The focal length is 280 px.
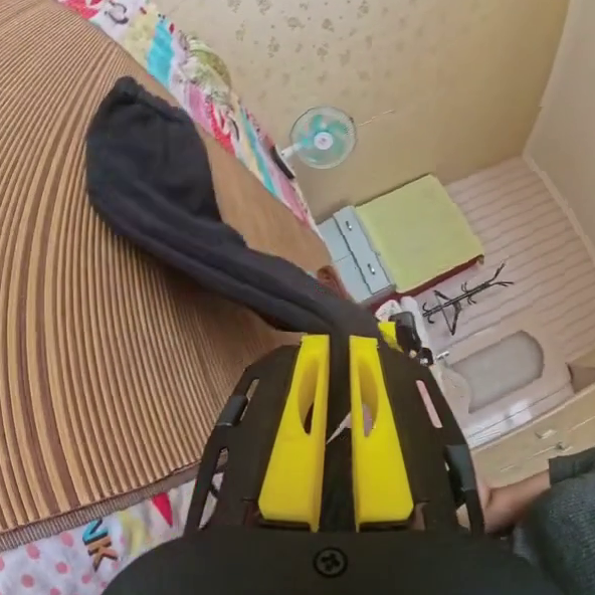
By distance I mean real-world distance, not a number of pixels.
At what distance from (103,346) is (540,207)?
4.014 meters

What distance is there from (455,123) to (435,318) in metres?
1.963

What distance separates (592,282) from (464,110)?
2517 millimetres

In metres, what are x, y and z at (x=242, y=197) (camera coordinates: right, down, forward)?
(-0.177, -0.315, 0.875)

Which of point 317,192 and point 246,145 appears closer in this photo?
point 246,145

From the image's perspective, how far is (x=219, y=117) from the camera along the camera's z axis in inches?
40.23

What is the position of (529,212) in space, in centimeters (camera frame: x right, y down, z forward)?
(266.4, -113.3, 258.1)

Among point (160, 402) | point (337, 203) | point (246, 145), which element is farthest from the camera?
point (337, 203)

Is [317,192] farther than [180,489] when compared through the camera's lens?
Yes

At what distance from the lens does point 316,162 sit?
172.9cm

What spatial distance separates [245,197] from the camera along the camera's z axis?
35.30 inches

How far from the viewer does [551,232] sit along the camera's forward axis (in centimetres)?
245.7

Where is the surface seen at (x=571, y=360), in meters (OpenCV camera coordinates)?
(3.065, 0.595, 2.158)

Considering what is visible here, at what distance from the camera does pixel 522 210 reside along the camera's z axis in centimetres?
261.2

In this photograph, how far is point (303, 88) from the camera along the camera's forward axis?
158.0 centimetres

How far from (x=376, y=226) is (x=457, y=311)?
120.8 centimetres

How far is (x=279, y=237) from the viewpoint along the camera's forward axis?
3.335ft

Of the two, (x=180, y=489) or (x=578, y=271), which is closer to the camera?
(x=180, y=489)

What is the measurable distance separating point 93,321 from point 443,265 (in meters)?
2.764

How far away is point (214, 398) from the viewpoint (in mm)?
372

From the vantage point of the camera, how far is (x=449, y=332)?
263.9 centimetres

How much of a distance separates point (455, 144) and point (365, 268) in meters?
1.623

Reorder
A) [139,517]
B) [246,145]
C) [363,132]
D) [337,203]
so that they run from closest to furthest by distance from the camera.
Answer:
[139,517] → [246,145] → [363,132] → [337,203]
